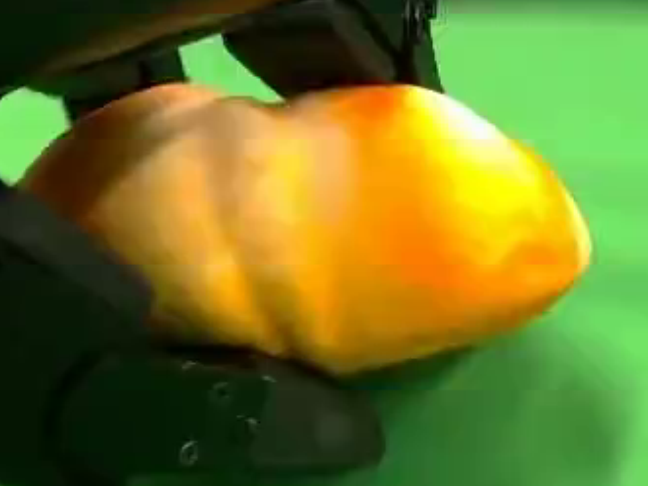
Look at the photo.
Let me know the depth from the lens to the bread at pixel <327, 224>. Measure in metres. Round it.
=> Around 0.11 metres.
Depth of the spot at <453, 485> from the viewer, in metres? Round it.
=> Its depth is about 0.13 metres.
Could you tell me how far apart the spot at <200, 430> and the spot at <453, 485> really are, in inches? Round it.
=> About 2 inches.
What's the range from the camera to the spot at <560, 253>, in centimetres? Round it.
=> Its depth is about 12 centimetres.
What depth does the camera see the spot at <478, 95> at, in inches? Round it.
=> About 13 inches from the camera.
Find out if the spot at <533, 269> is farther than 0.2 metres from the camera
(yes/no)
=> no
